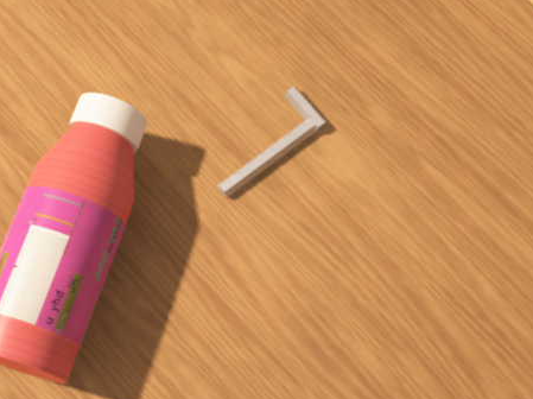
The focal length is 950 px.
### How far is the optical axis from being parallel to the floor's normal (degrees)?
19

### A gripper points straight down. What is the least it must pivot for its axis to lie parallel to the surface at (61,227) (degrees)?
80

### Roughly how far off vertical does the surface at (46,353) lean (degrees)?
46

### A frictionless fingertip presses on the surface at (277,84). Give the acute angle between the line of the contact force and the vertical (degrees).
0

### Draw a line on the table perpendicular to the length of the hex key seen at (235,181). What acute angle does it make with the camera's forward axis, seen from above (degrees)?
38

